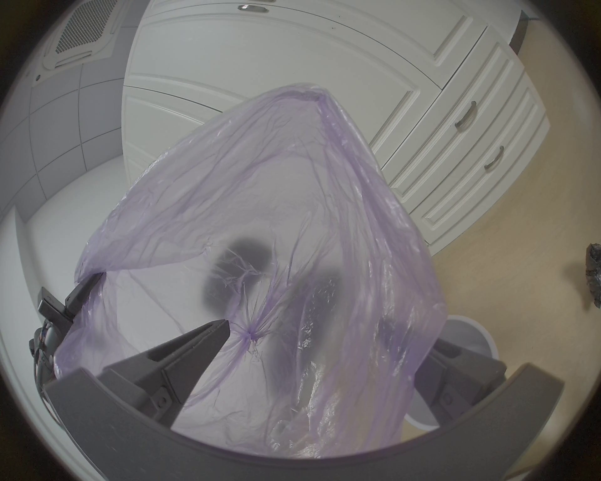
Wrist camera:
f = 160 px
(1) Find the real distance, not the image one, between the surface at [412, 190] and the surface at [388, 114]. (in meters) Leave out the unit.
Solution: 0.244
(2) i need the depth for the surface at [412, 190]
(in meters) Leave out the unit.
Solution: 0.451
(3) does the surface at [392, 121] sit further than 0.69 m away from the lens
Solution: nope
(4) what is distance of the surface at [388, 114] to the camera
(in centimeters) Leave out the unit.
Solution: 34.1
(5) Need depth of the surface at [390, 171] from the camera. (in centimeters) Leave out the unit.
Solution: 43.7
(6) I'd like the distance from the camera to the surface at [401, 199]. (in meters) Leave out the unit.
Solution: 0.481
